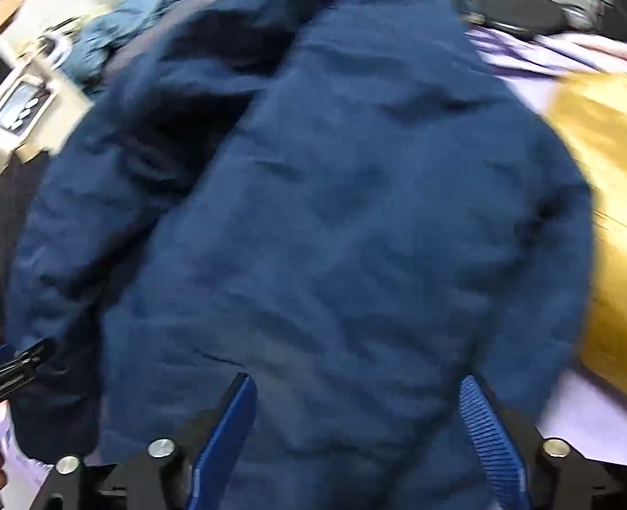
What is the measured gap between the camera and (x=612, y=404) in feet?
0.58

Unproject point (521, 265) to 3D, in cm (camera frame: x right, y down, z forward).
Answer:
(12.2, 0.4, 18.3)

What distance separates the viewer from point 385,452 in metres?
0.17

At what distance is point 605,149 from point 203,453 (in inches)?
11.95

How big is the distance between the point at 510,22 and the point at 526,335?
1004mm

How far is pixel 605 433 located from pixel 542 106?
0.34m

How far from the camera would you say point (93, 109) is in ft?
1.06

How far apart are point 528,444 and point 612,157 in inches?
9.53

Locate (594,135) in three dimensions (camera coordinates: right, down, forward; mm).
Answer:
(217, -102, 204)

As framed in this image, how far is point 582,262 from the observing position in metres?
0.16

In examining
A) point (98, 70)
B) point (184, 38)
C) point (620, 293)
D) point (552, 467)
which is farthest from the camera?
point (98, 70)

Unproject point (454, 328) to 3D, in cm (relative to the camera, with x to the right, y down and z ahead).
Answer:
(7.5, 3.9, 17.7)

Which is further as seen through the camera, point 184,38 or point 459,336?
point 184,38

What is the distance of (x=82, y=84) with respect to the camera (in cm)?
121.9

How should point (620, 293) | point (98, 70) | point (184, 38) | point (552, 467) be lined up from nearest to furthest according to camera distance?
point (552, 467), point (620, 293), point (184, 38), point (98, 70)

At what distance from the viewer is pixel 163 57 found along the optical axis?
11.96 inches

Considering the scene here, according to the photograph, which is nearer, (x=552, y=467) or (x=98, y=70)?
(x=552, y=467)

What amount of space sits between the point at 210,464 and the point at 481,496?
0.18 m

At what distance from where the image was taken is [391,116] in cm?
23.3

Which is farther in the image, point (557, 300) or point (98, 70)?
point (98, 70)

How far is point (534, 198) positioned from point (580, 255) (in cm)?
4.4

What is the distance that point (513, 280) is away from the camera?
7.22 inches

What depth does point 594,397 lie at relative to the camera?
186mm
